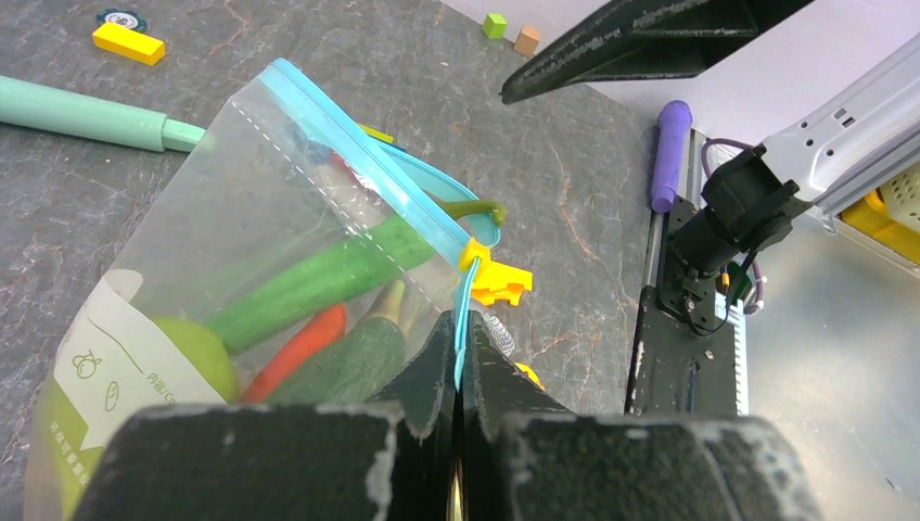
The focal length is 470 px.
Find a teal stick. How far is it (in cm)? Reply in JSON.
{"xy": [39, 107], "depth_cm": 34.9}
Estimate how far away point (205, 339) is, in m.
0.191
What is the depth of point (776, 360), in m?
0.521
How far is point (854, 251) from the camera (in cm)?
72.8
